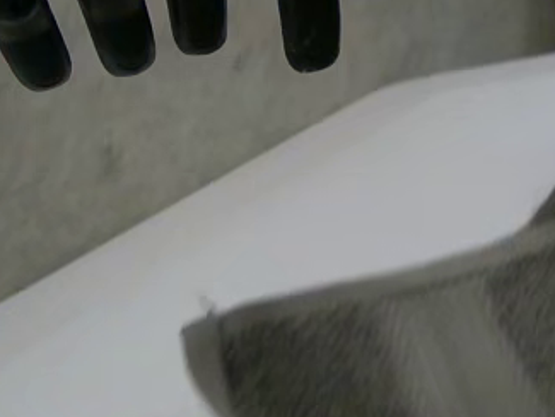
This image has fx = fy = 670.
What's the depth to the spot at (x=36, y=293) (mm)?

609 mm

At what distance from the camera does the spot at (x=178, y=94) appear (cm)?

74.6 cm

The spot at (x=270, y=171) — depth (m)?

0.716 m

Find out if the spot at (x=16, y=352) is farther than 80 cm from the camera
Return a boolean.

false

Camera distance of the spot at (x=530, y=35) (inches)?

47.4 in

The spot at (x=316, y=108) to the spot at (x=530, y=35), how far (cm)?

55.1 cm

